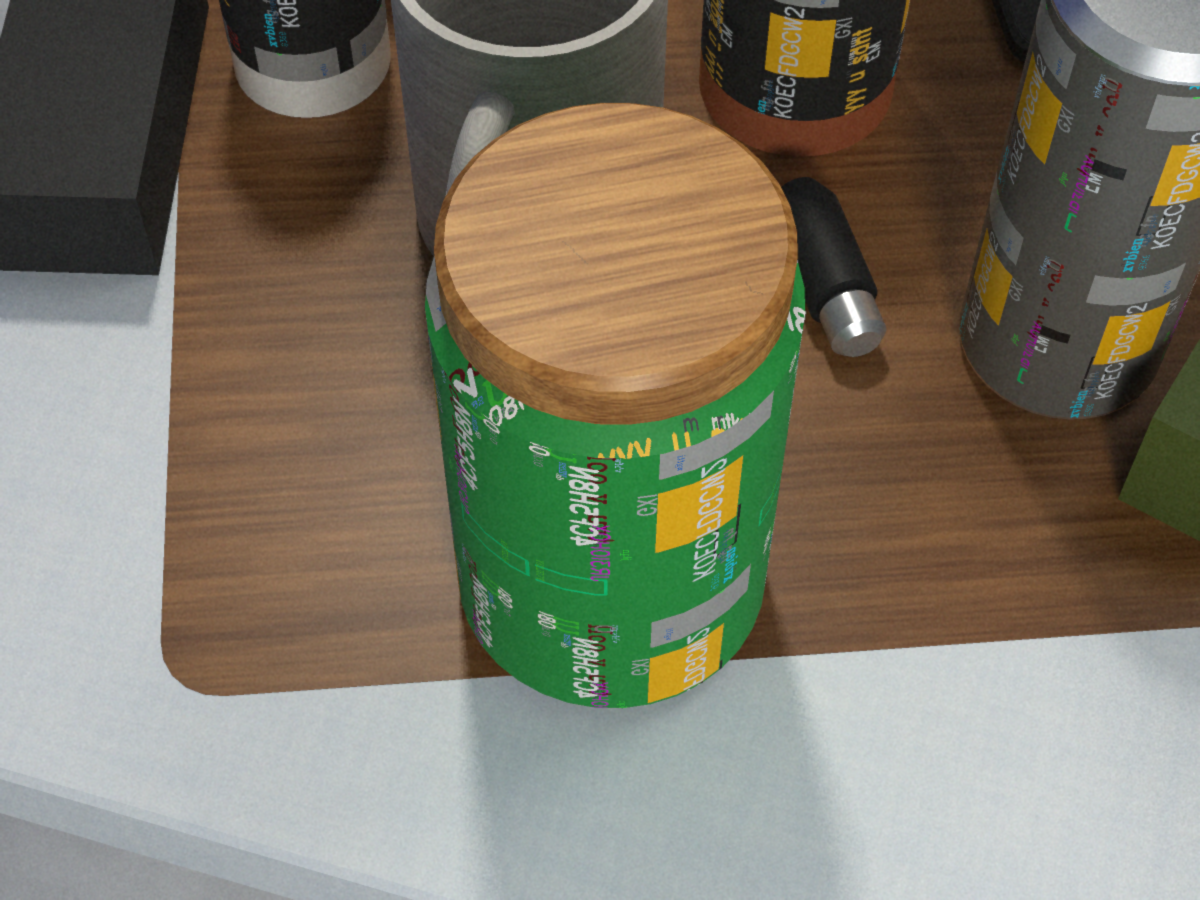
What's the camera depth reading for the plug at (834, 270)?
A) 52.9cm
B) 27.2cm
A) 52.9cm
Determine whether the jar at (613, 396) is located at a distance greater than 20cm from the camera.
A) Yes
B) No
A) Yes
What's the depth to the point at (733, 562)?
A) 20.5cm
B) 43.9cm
B) 43.9cm
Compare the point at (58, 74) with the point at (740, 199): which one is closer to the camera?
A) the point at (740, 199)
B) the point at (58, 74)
A) the point at (740, 199)
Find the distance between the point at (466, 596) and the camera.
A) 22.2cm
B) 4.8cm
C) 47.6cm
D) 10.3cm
C) 47.6cm
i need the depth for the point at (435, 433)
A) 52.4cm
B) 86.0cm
A) 52.4cm
